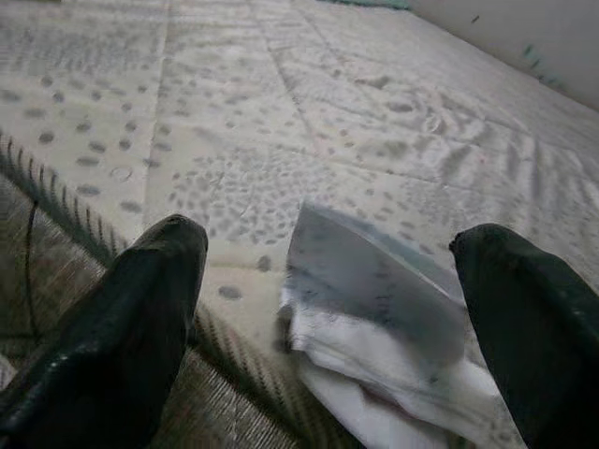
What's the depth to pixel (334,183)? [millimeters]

about 235 millimeters

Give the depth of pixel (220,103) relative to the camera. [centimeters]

about 26.5 centimeters

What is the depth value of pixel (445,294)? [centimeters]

about 11.4 centimeters

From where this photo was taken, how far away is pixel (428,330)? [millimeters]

about 121 millimeters

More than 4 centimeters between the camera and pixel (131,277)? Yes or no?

yes

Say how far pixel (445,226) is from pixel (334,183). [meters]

about 0.077 meters

